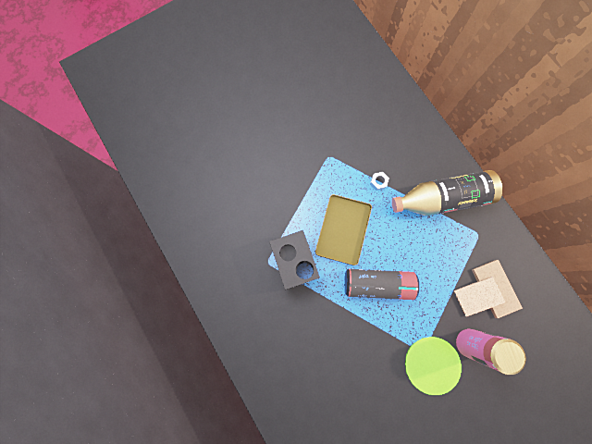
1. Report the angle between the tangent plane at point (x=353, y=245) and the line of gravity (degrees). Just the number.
90
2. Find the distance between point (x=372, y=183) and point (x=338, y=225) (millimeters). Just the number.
112
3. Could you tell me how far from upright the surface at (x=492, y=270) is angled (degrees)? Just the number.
90
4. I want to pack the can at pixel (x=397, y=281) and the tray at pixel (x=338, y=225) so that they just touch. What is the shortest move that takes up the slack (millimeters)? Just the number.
11
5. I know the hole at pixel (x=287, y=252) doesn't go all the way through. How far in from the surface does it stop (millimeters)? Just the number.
18
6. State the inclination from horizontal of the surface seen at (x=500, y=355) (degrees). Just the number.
0
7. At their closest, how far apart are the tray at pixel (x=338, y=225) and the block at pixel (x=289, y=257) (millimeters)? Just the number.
10
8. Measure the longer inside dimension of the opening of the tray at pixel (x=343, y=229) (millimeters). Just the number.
128
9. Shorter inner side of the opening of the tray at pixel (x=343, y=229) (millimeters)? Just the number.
86
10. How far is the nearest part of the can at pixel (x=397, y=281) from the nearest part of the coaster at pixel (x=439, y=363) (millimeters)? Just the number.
78
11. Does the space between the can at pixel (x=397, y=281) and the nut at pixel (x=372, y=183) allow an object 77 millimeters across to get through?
yes
